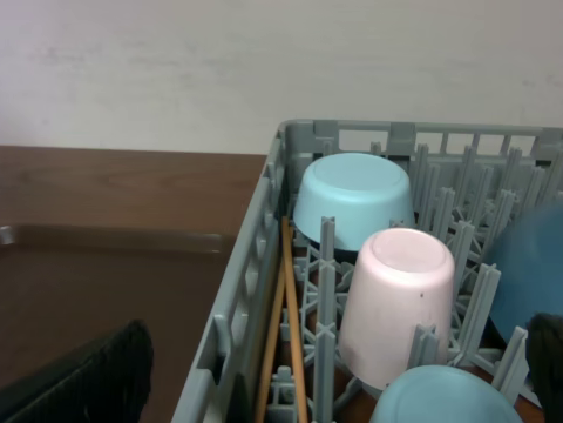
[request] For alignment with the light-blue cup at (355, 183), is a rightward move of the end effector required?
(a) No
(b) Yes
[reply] (b) Yes
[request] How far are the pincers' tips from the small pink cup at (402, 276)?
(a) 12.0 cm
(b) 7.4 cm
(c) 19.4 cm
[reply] (a) 12.0 cm
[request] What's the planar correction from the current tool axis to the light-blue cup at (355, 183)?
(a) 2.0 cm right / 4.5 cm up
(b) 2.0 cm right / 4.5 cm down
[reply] (b) 2.0 cm right / 4.5 cm down
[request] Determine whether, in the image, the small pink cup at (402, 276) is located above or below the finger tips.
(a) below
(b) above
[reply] (b) above
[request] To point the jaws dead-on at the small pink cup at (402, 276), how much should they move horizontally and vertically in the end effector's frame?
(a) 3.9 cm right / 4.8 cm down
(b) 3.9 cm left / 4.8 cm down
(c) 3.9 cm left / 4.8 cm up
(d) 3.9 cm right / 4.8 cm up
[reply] (a) 3.9 cm right / 4.8 cm down
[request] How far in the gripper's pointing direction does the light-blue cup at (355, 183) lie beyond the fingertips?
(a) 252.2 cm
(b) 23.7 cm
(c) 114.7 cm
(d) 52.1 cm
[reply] (b) 23.7 cm
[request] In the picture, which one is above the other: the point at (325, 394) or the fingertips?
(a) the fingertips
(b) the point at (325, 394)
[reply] (a) the fingertips
